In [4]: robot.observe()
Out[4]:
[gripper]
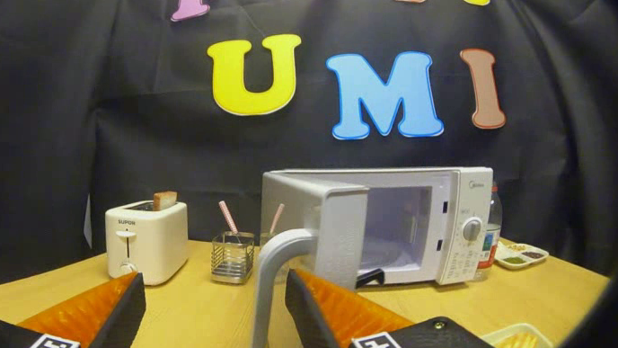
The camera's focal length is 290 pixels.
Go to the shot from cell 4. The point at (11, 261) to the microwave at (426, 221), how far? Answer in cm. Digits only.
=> 101.5
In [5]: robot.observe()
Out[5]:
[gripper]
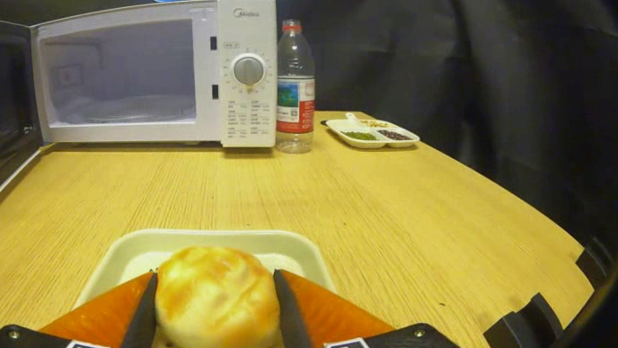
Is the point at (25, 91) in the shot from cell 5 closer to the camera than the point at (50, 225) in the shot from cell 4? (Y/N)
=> Y
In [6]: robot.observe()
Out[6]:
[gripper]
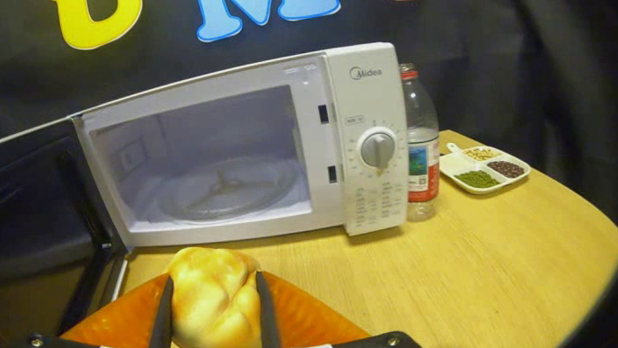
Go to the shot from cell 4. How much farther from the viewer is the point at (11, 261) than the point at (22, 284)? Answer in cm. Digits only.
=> 15.2
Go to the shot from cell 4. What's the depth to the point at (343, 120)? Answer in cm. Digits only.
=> 83.4
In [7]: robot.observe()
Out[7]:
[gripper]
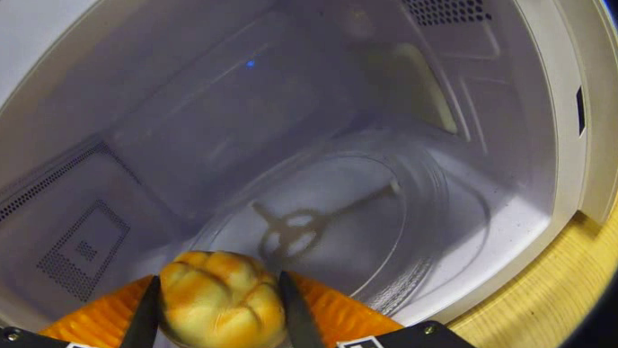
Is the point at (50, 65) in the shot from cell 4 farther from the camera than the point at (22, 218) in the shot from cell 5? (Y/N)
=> Y
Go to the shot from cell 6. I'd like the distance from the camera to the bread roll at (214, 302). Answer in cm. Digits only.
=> 11.2
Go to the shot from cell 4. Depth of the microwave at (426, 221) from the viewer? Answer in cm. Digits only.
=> 49.5
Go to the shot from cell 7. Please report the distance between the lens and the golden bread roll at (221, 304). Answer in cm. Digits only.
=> 11.2
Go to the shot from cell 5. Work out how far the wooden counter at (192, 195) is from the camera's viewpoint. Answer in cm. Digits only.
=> 31.1
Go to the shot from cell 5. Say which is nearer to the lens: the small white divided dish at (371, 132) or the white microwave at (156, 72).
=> white microwave
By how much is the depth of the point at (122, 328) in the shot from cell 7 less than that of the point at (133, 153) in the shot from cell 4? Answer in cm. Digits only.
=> 76.5
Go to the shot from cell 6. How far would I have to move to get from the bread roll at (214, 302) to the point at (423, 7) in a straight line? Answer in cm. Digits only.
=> 78.0
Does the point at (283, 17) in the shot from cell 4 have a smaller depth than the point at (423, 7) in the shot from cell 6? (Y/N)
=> N
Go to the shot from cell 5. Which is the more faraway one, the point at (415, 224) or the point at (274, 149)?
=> point at (274, 149)
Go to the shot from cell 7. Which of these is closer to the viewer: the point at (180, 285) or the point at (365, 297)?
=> point at (180, 285)
